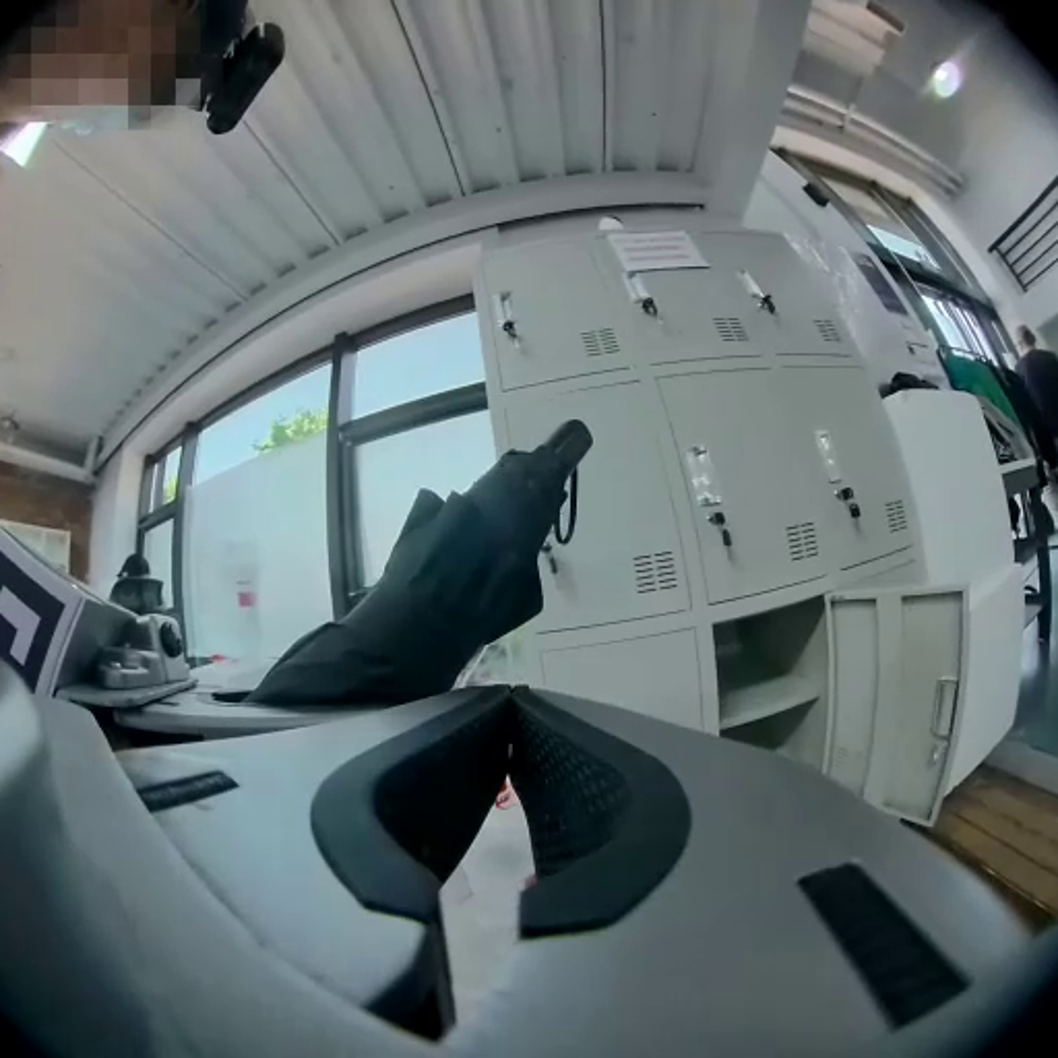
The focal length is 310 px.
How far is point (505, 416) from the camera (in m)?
0.554
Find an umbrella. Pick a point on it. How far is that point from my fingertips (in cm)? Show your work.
Where the fingertips would meet: pixel (494, 672), depth ≈ 10.7 cm
Umbrella: pixel (441, 589), depth ≈ 13.2 cm
Ahead = object depth - fingertip depth = 13.2 - 10.7 = 2.5 cm
Right of the fingertips ≈ -2.4 cm
Down from the fingertips ≈ -2.5 cm
Total distance = sqrt(ahead^2 + right^2 + down^2) = sqrt(2.5^2 + (-2.4)^2 + (-2.5)^2) = 4.3 cm
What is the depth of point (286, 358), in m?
1.564
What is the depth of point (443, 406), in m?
1.327
